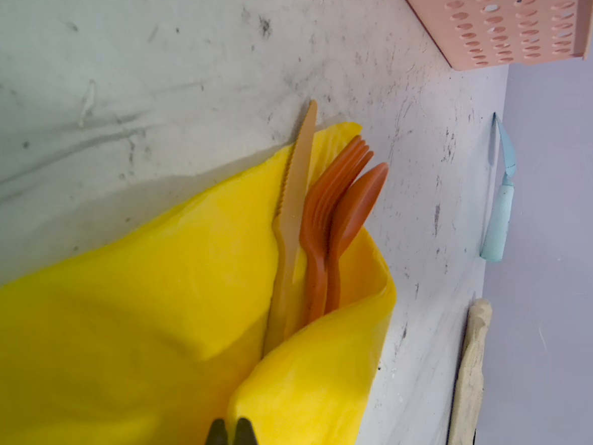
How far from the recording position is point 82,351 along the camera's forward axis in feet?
0.22

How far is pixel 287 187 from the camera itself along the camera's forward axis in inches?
5.00

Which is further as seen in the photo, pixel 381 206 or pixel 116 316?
pixel 381 206

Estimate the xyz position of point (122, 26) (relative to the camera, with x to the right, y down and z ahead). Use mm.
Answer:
(-41, -43, 76)

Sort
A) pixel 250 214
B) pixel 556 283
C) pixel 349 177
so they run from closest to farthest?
pixel 250 214 < pixel 349 177 < pixel 556 283

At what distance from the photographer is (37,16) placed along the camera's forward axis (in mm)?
61

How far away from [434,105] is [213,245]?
0.26m

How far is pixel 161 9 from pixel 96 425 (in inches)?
3.81

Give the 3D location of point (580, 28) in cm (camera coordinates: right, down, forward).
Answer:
(17.1, -11.1, 25.6)

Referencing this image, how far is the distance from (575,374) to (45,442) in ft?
2.48

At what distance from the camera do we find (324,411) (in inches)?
4.80

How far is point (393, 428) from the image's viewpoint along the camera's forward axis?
0.902 feet

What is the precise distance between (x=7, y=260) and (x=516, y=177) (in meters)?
0.75

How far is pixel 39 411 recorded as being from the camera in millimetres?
60

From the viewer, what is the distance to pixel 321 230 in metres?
0.15

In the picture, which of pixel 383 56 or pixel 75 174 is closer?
pixel 75 174

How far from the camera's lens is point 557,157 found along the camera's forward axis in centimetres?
65.3
